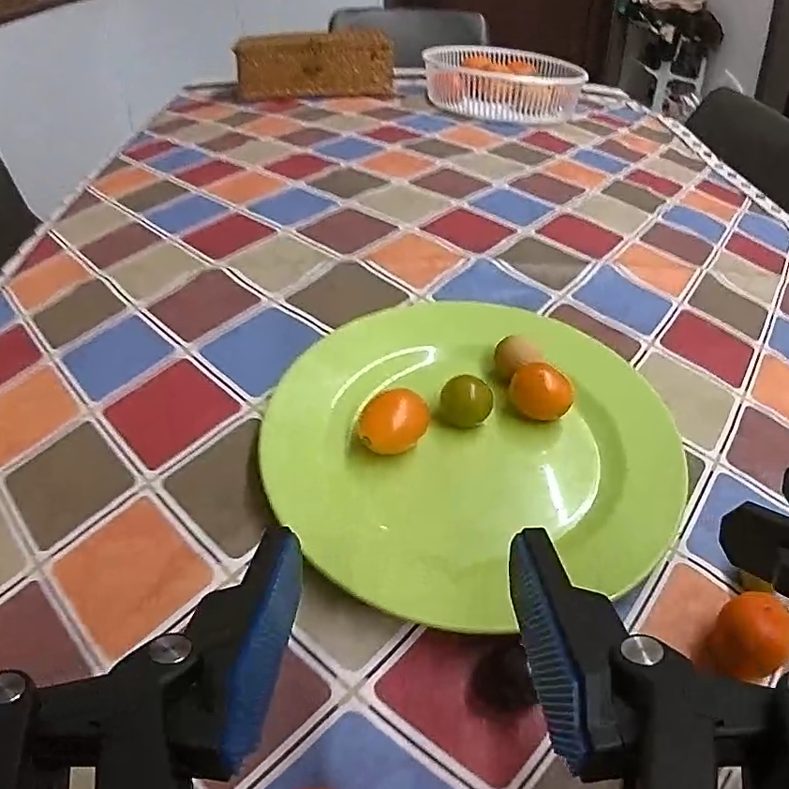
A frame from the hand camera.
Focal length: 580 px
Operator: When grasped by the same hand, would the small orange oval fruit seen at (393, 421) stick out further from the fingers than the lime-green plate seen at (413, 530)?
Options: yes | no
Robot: no
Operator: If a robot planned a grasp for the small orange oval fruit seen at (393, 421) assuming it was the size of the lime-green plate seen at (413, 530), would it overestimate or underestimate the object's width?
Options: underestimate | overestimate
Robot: overestimate
